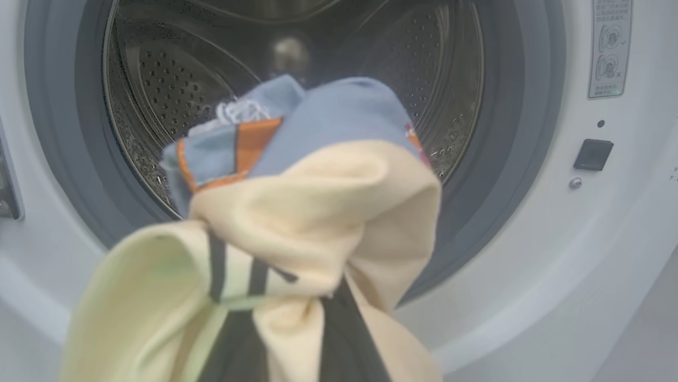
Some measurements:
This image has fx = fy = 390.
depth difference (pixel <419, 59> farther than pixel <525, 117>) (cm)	34.8
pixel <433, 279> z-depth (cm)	32.7
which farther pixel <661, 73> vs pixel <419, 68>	pixel <419, 68>
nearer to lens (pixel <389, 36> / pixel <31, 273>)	pixel <31, 273>
